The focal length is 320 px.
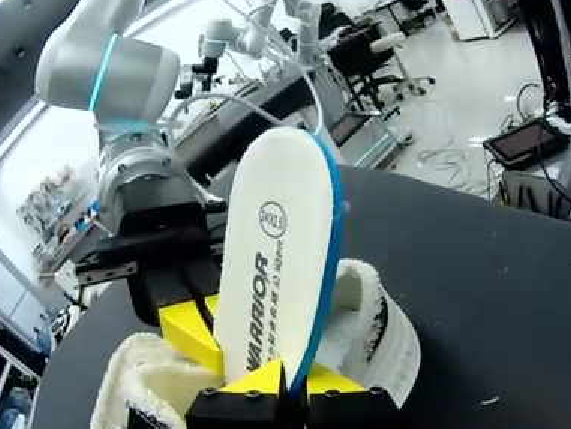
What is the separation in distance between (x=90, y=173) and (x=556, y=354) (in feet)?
16.319

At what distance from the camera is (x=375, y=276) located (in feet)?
0.455

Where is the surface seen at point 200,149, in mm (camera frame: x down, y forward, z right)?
(-262, 1205, -336)

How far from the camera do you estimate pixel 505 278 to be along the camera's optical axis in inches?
5.58

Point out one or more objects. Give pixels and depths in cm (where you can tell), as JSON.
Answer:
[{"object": "insole", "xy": [289, 257], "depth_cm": 9.6}, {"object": "shoe", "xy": [135, 392]}]

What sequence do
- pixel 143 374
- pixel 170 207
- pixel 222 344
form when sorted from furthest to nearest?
1. pixel 170 207
2. pixel 222 344
3. pixel 143 374

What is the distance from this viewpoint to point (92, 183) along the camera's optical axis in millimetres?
4040

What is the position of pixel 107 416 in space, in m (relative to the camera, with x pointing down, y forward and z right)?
(0.088, 0.105, -0.082)

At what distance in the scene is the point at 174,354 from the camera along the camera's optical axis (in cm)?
13.6

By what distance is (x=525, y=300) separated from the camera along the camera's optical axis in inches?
4.90

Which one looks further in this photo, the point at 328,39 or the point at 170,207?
the point at 328,39

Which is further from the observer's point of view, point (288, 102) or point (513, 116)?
point (513, 116)

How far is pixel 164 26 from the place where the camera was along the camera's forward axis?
384.5 cm

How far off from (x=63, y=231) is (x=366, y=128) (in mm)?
4362

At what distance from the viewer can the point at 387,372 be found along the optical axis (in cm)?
12.4

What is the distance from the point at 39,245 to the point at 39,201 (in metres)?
0.649

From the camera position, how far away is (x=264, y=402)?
75 millimetres

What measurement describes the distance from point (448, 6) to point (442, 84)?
60.69 inches
